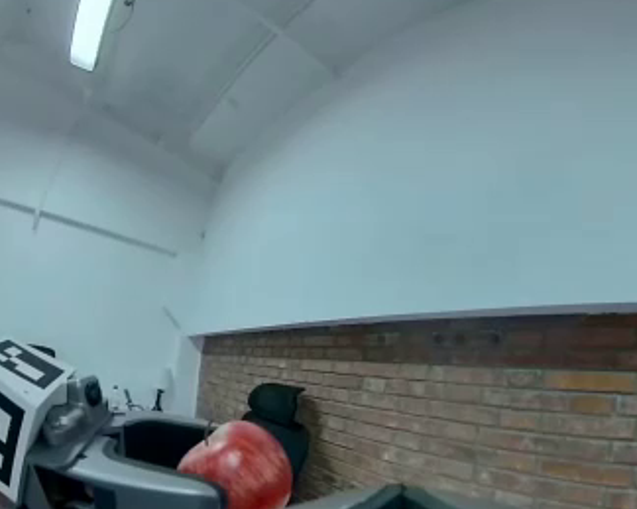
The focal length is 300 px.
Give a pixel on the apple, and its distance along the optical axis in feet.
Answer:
238,462, 0.5 feet
